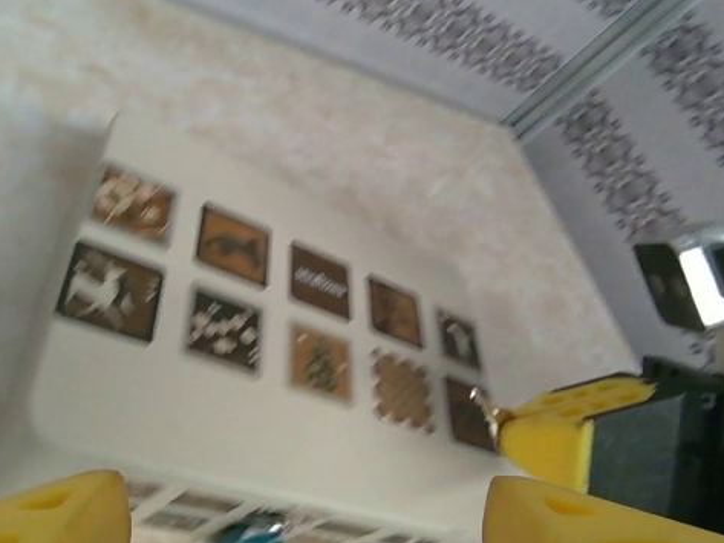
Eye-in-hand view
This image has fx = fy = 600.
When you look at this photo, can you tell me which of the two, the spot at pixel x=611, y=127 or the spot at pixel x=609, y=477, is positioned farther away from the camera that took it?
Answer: The spot at pixel x=611, y=127 is more distant.
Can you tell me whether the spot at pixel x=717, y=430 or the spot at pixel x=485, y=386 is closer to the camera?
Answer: The spot at pixel x=717, y=430 sits closer.
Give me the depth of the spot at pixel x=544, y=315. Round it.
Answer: 64 centimetres or so.
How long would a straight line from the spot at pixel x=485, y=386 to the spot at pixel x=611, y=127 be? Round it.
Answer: Estimated: 60 centimetres.
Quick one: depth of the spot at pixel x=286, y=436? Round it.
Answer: Looks like 25 centimetres.
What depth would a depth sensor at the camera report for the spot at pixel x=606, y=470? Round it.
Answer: About 24 centimetres from the camera.
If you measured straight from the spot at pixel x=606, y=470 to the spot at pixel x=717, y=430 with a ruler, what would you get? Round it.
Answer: Roughly 5 centimetres.
